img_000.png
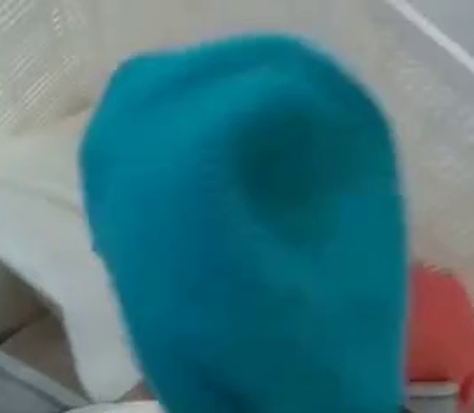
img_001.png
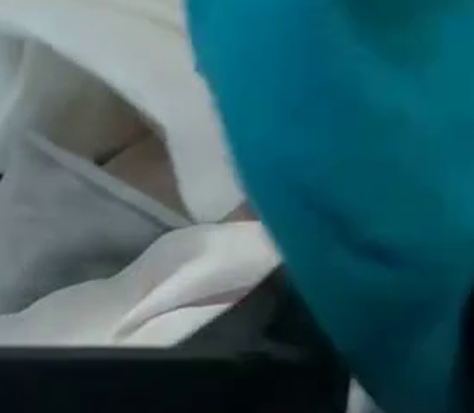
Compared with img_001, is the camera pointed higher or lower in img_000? higher
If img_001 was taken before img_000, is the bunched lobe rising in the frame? no
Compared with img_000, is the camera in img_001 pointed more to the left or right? left
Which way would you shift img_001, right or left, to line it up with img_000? left
